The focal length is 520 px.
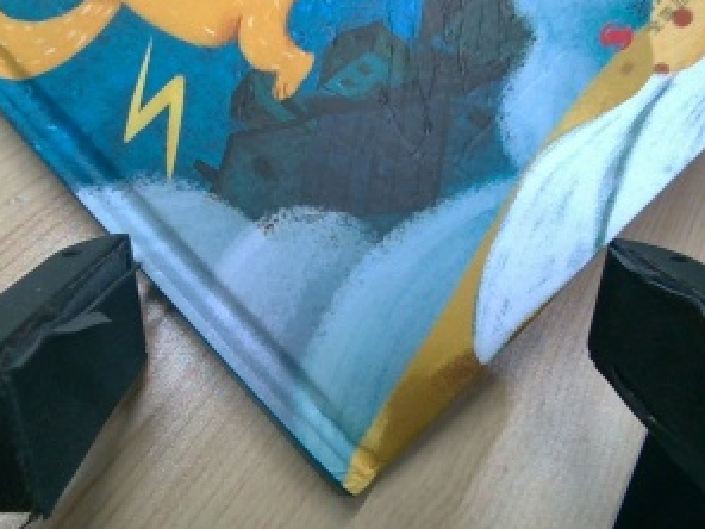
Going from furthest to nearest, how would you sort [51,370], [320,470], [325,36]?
1. [325,36]
2. [320,470]
3. [51,370]

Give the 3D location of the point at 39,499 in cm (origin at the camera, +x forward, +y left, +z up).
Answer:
(6.0, 3.7, -2.8)

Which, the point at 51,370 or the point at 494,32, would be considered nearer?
the point at 51,370

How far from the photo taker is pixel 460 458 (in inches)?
4.45

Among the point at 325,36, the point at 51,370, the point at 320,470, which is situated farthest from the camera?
the point at 325,36

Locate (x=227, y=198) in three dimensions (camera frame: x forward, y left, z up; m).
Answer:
(0.119, 0.029, 0.015)

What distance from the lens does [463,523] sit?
0.108 m

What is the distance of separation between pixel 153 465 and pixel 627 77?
0.424 ft

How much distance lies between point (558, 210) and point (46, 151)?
117 mm

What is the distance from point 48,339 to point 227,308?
0.052 m

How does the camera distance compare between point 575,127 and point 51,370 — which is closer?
point 51,370

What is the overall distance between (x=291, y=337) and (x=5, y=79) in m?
0.095

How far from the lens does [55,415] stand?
0.063 m

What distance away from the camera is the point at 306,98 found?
0.406 feet

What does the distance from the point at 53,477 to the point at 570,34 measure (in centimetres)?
13.2

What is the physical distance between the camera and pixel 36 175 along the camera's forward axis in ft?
0.384

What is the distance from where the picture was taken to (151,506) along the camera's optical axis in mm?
95

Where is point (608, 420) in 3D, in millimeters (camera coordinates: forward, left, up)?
(124, -61, -37)

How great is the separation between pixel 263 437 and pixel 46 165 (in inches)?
3.18

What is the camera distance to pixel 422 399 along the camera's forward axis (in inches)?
4.31

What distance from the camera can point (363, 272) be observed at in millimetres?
113

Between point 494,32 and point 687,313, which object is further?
point 494,32

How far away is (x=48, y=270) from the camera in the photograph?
0.074 metres
